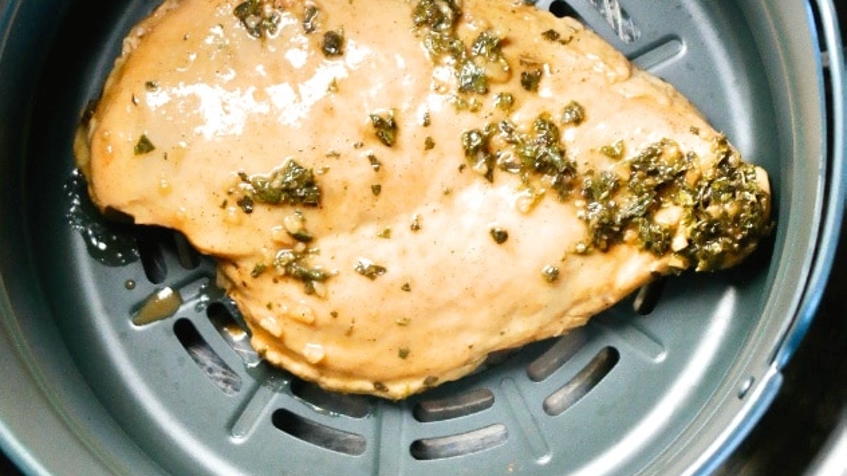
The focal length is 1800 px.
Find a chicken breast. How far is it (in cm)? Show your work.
Location: (409, 169)
Opposite edges: (86, 114), (765, 229)
Size in the image = √((765 − 86)² + (229 − 114)²) = 689 px
Actual size ≈ 16.2 cm
Depth = focal length × actual size ÷ size in the image = 1800 × 16.2 ÷ 689 = 42.3 cm
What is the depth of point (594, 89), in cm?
42.6
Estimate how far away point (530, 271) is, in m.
0.421
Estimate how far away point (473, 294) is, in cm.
42.1
